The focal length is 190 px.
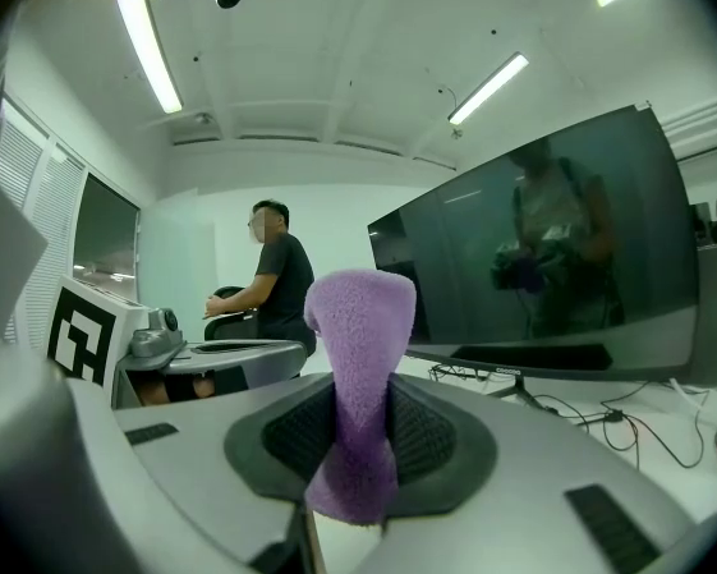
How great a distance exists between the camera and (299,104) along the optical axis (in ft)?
6.224

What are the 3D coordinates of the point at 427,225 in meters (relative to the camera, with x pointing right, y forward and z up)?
(0.139, 0.365, 0.123)

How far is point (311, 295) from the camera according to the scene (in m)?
0.117

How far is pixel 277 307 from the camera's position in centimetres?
85.8

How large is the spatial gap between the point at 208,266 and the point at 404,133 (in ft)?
11.523

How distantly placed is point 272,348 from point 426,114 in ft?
11.611

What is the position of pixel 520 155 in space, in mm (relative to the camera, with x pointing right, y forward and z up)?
(243, 199, 195)

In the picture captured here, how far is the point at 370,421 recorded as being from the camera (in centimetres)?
9.3

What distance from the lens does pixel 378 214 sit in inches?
104.29

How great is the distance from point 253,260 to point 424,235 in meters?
2.158

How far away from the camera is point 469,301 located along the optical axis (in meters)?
0.324

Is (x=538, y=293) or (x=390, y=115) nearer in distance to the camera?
(x=538, y=293)

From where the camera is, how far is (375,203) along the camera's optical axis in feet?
8.716

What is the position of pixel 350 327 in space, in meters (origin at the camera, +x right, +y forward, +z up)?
(-0.004, 0.104, -0.022)

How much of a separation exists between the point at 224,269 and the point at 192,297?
1.616 feet

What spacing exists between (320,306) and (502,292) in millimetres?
304

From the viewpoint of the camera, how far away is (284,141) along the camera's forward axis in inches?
92.13

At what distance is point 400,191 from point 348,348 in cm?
323.6

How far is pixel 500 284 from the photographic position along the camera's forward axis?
274 millimetres

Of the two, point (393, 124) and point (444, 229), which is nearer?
point (444, 229)

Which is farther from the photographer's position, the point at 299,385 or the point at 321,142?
the point at 321,142

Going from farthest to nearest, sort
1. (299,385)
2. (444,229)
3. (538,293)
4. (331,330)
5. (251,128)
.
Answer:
1. (251,128)
2. (444,229)
3. (538,293)
4. (331,330)
5. (299,385)

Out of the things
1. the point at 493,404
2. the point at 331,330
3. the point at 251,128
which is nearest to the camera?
the point at 493,404
